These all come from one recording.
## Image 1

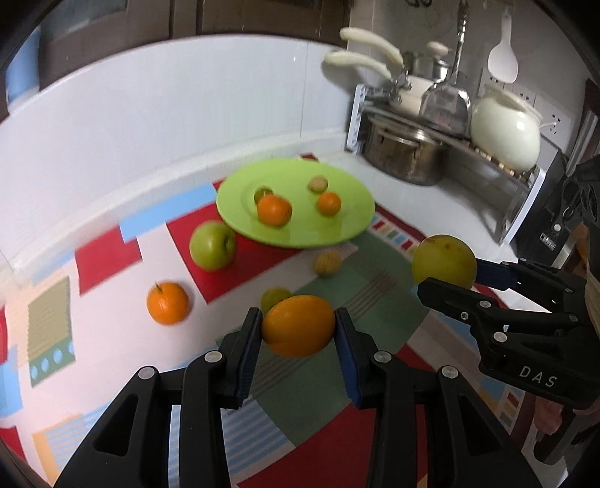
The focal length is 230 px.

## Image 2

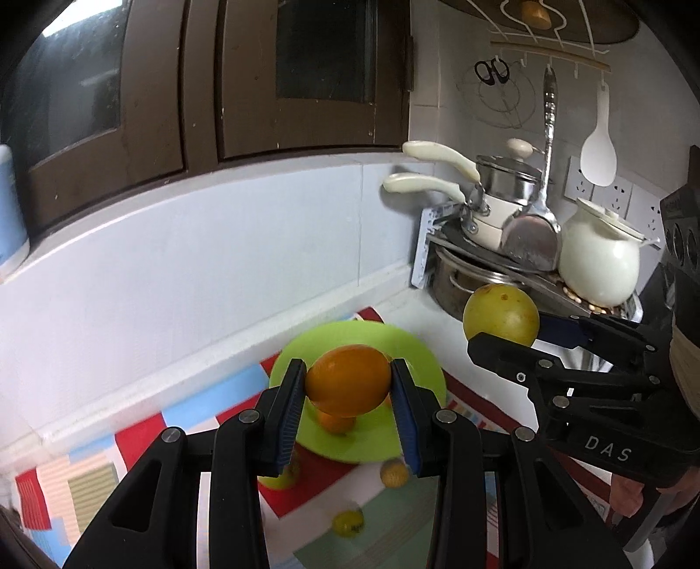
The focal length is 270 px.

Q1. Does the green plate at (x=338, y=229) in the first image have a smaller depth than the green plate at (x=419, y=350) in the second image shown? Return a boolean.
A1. true

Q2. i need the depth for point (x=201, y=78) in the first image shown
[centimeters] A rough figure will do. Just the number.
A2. 23

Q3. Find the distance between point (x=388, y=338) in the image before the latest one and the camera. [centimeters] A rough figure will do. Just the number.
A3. 19

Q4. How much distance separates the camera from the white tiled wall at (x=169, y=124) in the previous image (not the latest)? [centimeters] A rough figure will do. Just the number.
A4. 24

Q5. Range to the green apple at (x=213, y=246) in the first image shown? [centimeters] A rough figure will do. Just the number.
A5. 21

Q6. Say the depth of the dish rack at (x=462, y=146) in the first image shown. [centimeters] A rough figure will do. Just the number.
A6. 29

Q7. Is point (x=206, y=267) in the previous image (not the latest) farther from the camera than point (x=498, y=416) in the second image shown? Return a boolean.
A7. false

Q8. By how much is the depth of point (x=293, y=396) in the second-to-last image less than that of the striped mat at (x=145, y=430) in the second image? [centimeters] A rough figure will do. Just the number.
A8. 8

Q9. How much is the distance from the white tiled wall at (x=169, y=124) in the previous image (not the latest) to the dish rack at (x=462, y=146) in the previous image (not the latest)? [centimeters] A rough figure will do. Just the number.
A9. 46

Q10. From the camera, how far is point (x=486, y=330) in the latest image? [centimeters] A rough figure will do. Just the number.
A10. 13

